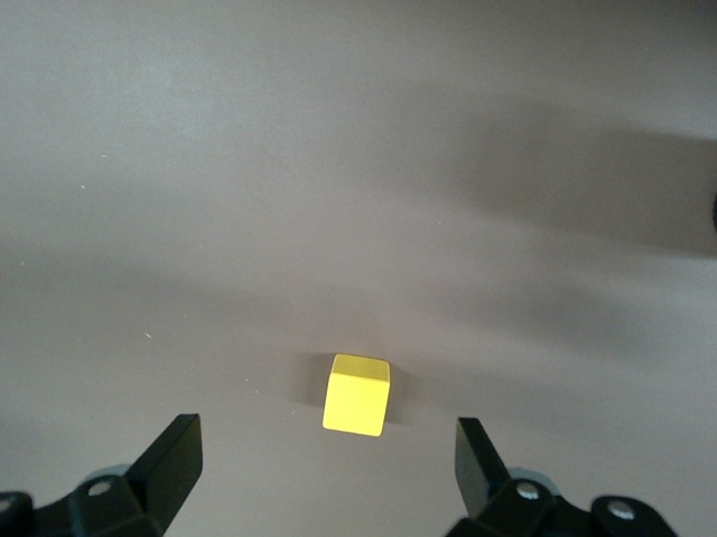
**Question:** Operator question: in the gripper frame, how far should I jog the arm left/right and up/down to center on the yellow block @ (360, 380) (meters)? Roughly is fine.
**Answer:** Right 0.01 meters, down 0.05 meters

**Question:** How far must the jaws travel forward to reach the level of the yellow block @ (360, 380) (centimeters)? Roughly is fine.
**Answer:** Approximately 19 centimeters

